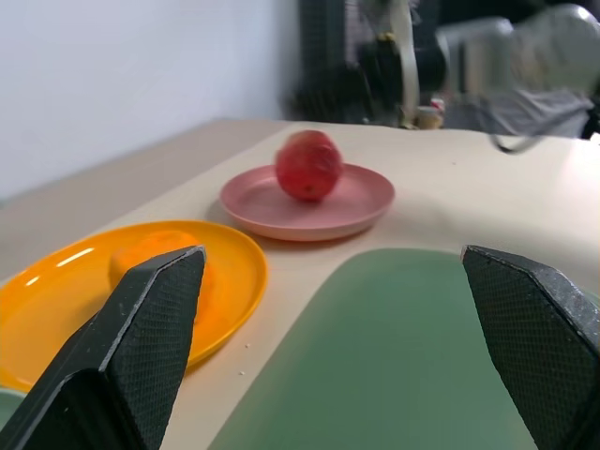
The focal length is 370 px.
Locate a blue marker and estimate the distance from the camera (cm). no blue marker visible
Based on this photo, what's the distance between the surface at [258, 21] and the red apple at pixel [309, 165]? approximately 74 cm
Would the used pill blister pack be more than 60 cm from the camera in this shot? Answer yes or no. not in view
